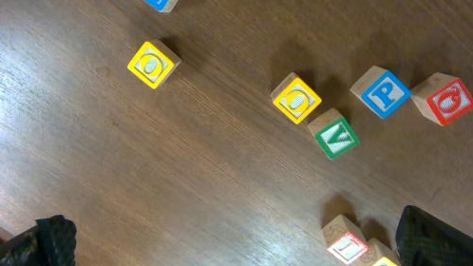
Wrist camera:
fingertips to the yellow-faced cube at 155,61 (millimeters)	196
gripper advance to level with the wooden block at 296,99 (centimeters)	17.3
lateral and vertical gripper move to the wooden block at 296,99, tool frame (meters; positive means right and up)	(0.060, -0.026)
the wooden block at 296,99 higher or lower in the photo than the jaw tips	higher
